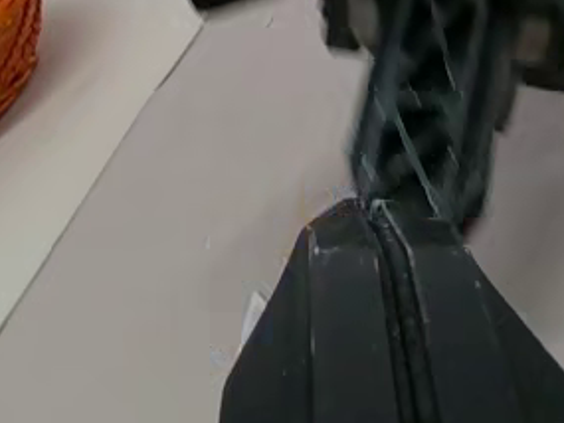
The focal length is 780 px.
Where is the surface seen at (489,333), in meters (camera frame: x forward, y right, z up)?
(0.068, 0.018, -0.011)

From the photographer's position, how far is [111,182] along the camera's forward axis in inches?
15.56

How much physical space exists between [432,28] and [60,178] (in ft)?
0.988

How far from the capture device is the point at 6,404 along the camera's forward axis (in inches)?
12.25

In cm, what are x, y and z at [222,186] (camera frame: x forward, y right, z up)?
(34.7, -2.6, 1.1)

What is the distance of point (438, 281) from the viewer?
73 mm

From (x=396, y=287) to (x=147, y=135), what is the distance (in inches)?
13.92

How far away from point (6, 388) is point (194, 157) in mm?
133

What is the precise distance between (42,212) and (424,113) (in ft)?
0.964

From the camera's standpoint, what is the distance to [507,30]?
0.172 meters

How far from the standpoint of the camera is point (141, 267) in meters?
0.332

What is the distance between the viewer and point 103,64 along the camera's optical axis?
0.510 metres

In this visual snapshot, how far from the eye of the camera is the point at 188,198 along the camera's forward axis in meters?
0.352

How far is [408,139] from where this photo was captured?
0.153 m

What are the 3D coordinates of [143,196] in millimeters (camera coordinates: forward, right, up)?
(372, -66, 7)

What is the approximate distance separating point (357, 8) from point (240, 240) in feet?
0.459

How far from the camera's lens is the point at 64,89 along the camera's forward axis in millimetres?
510
